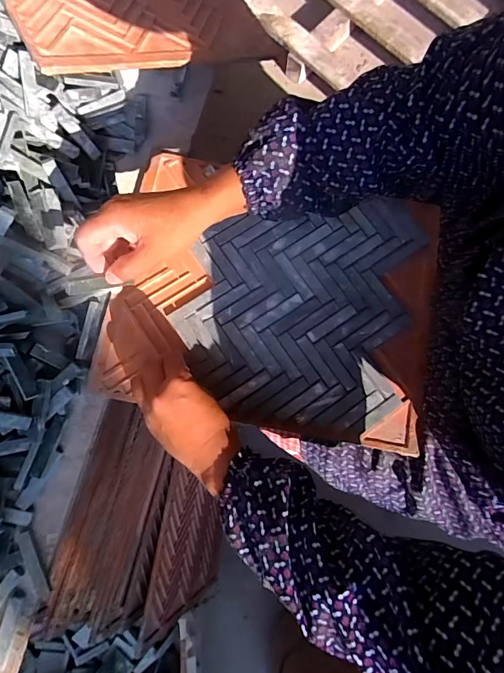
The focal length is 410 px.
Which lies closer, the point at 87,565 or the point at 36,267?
the point at 36,267

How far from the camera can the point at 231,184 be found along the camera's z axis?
0.338 metres

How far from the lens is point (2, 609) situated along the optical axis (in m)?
0.380

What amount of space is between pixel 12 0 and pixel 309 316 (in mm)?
419

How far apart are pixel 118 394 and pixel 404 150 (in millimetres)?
352

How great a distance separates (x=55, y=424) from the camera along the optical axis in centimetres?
41.8

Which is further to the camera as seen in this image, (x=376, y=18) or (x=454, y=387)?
(x=376, y=18)

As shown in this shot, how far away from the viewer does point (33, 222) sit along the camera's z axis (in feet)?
1.379

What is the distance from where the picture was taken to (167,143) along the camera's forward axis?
489 millimetres

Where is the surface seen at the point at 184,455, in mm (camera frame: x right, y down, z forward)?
(-61, 107, 368)

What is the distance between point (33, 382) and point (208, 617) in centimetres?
62.2

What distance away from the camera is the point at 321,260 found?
466 mm

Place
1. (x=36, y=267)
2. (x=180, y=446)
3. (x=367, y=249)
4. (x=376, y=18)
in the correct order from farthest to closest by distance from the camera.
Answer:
(x=376, y=18) → (x=367, y=249) → (x=36, y=267) → (x=180, y=446)

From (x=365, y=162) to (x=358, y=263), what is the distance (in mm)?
145

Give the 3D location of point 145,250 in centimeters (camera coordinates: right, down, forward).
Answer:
(-8.8, -7.1, 33.9)

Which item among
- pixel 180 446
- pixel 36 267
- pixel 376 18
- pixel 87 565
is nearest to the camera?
pixel 180 446

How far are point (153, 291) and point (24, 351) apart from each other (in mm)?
144

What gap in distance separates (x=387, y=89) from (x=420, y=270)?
0.207 metres

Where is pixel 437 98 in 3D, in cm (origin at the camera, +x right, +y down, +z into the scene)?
(14.1, -18.1, 31.1)

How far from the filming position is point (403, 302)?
18.31 inches

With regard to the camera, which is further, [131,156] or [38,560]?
[131,156]

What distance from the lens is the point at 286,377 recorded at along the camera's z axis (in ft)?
1.442

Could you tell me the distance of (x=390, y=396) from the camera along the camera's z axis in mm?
438
